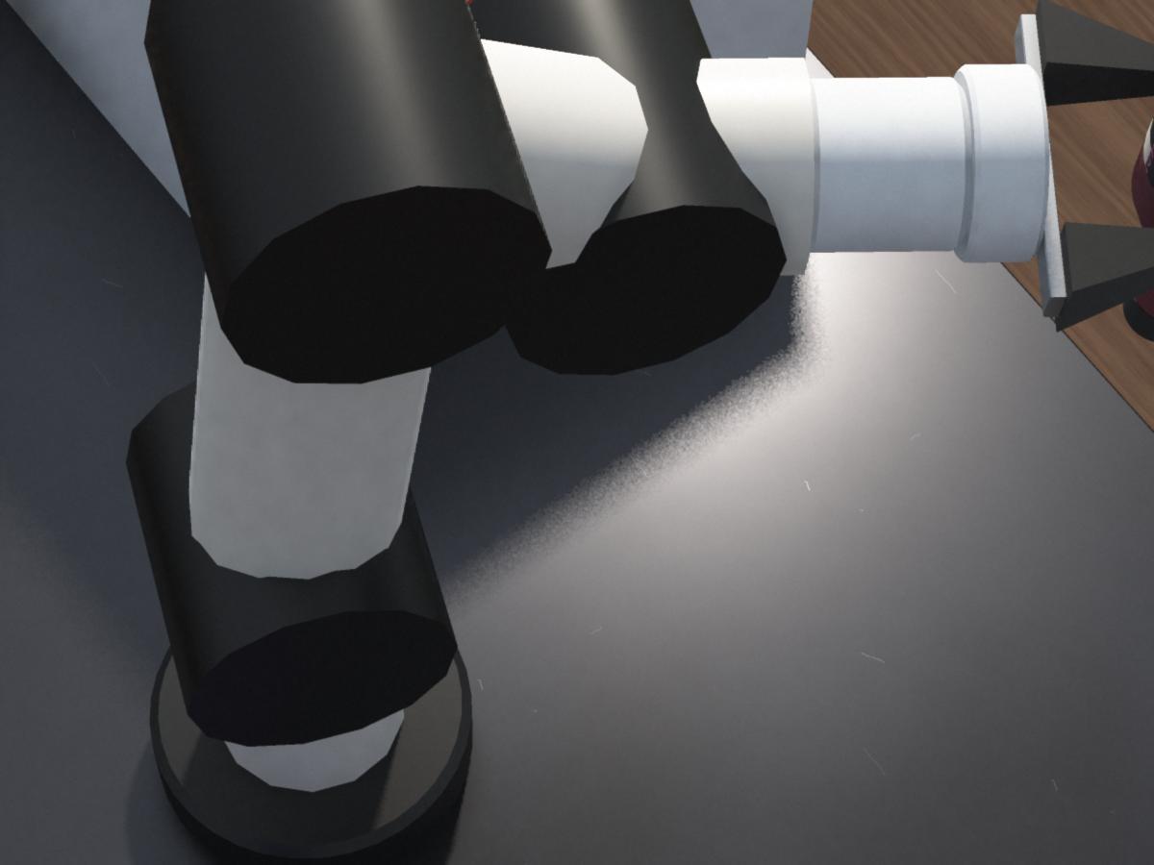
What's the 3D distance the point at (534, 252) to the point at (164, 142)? about 0.51 m
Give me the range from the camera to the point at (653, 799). about 1.27 m
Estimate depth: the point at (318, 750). about 1.20 m
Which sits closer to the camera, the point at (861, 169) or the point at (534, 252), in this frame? the point at (534, 252)
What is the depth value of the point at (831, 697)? about 1.29 m
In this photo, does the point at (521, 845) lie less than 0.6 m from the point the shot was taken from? no
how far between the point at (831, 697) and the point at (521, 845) about 0.15 m
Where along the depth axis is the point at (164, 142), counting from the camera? about 1.38 m
